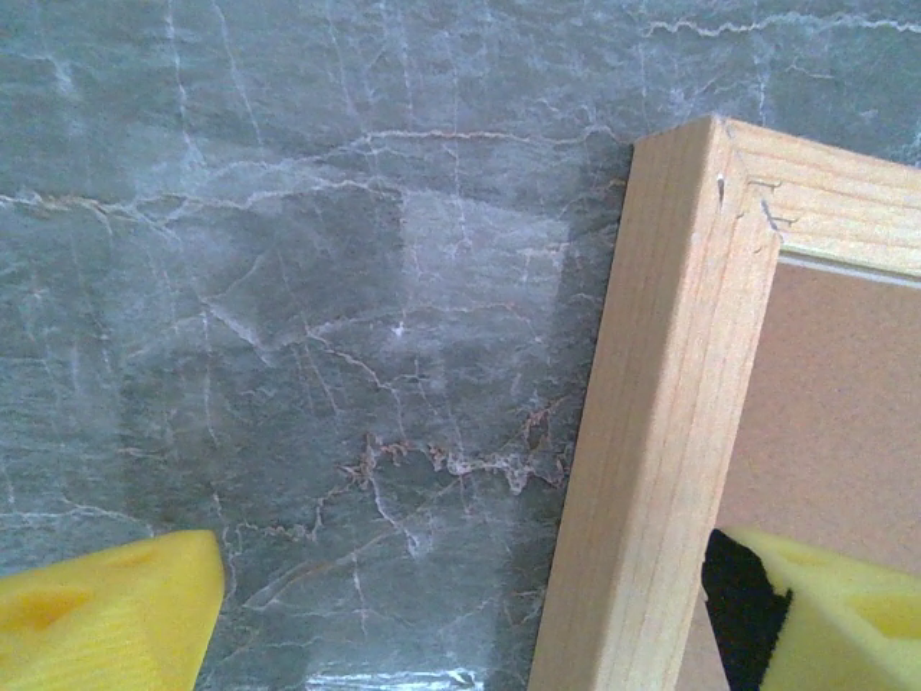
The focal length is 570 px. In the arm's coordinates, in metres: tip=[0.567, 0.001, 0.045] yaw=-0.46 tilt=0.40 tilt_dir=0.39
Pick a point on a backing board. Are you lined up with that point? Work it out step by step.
Backing board: at (849, 419)
Spot straight below the gripper: (429, 496)
Offset right in the picture: about 0.106 m
Offset up in the picture: about 0.008 m
Picture right, in the arm's axes = (cos(yaw), sin(yaw)) = (cos(-0.46), sin(-0.46)) = (0.896, -0.444)
Picture up, in the arm's axes = (-sin(yaw), cos(yaw)) = (0.444, 0.896)
Move = offset right * picture right + offset up * picture up = 0.106 * (0.896, -0.444) + 0.008 * (0.444, 0.896) = (0.099, -0.040) m
Target = tip + move = (0.567, 0.001) + (0.099, -0.040) = (0.666, -0.039) m
Length of the move = sqrt(0.099^2 + (-0.040)^2) = 0.107 m
Lined up (within 0.02 m)? 0.107 >= 0.02, so no
